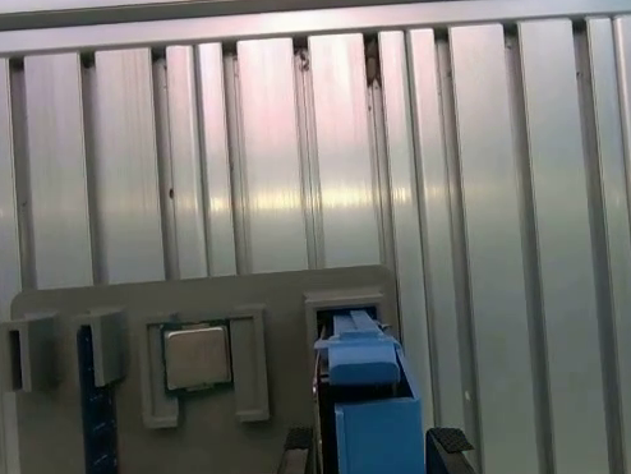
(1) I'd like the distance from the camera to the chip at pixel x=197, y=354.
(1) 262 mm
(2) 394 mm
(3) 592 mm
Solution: 1
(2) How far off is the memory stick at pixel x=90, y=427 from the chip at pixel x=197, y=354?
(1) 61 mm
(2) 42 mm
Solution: 1
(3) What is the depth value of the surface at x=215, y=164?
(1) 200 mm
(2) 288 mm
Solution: 2
